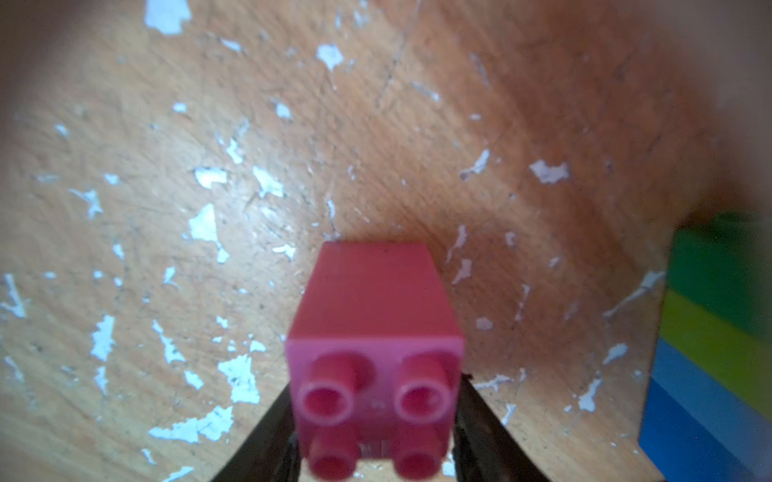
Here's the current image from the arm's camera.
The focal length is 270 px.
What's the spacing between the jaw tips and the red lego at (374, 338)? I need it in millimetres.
~58 mm
